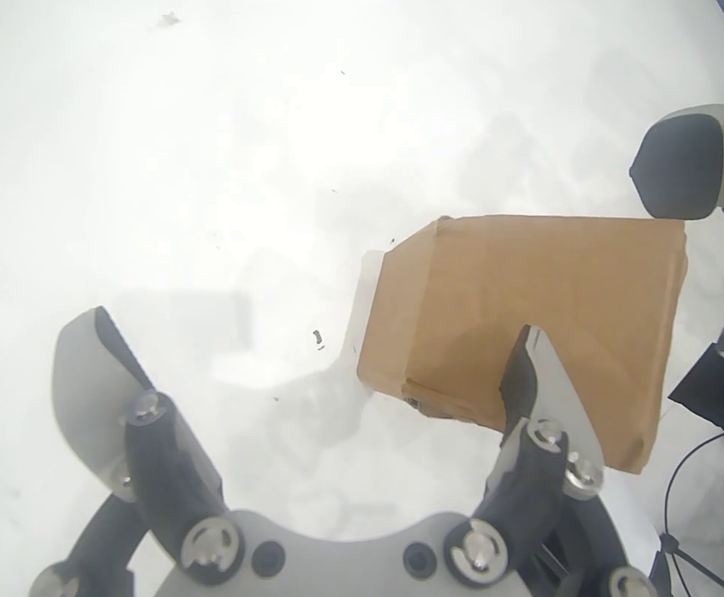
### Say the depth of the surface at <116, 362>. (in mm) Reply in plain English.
Somewhere near 76 mm.

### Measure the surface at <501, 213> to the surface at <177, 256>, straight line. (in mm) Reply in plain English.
They're about 210 mm apart.

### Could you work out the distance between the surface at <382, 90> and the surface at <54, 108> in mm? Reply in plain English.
Straight line: 194 mm.

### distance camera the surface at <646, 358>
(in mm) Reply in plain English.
I'd say 108 mm.

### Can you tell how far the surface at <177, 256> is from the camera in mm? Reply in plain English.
198 mm from the camera.

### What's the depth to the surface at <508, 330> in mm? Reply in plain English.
Somewhere near 127 mm.

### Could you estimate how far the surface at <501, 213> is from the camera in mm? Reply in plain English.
I'd estimate 251 mm.

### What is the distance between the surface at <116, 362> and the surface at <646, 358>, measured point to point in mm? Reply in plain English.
Best guess: 145 mm.

